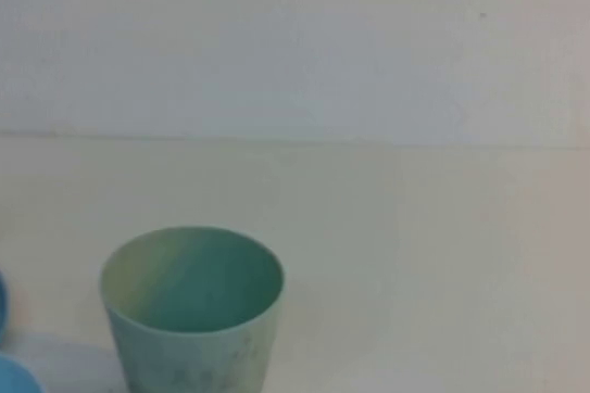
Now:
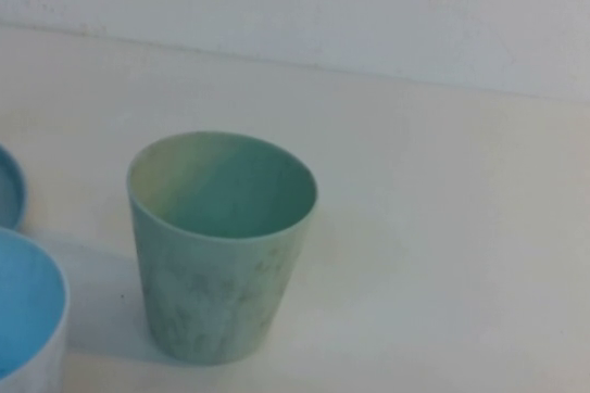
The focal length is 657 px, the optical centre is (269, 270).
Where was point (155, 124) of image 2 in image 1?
[130, 213]
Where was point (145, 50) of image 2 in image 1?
[115, 142]
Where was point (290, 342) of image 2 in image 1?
out of view
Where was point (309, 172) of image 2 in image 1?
[275, 258]
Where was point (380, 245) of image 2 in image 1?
[357, 310]
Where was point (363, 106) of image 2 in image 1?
[329, 174]
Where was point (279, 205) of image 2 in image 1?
[251, 289]
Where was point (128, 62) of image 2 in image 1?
[100, 156]
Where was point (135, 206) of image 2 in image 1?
[109, 310]
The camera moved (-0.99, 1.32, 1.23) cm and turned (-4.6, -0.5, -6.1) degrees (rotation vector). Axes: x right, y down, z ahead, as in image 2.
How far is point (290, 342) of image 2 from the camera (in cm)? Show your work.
Same point in image 1: out of view, so can't triangulate
Estimated depth ≈ 33.7 cm
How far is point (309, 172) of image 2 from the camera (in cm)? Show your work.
Same point in image 1: (275, 258)
Lens distortion: small
Without the rotation = (275, 258) rotated by (4.6, 0.5, 6.1) degrees = (285, 206)
Parallax in y = 206 − 172 = 34 px
Pixels from centre = 206 − 270 = -64 px
Depth = (focal length × move down − pixels from centre × move ahead) / parallax = (657 × 1.32 − (-64) × 1.23) / 34 = (867.24 − (-78.72)) / 34 = 945.96 / 34 = 27.8 cm
